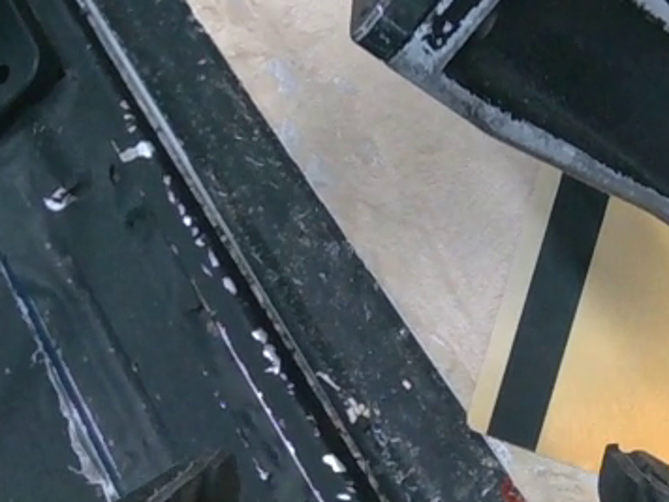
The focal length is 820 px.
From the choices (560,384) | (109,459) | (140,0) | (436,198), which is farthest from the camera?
(140,0)

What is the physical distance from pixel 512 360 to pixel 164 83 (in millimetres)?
137

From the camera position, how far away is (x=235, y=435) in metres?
0.223

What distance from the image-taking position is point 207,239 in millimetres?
237

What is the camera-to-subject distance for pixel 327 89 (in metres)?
0.230

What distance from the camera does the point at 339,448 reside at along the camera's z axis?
21.1 centimetres

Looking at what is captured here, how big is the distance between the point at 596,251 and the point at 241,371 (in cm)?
10.0

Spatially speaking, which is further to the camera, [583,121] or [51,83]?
[51,83]

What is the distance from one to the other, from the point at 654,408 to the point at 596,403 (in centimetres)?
1.3

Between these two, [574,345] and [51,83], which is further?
[51,83]

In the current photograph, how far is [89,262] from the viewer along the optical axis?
0.254 metres

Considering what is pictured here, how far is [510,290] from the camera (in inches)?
7.76

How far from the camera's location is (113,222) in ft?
0.829

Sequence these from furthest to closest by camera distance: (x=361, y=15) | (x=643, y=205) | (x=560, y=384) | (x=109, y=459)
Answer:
(x=109, y=459) → (x=560, y=384) → (x=643, y=205) → (x=361, y=15)

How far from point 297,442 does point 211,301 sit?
47 millimetres

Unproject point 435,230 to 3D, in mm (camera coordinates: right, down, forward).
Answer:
(26, -5, 209)

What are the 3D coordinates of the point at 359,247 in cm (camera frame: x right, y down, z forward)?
(0.7, -0.1, 21.7)

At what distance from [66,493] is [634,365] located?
16.3cm

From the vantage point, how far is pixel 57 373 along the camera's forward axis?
0.823 feet

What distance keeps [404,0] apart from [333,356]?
0.457ft

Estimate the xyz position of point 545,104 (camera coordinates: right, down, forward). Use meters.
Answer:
(0.028, -0.019, 0.107)

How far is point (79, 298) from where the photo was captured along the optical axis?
25.4 centimetres

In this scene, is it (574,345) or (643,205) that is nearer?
(643,205)
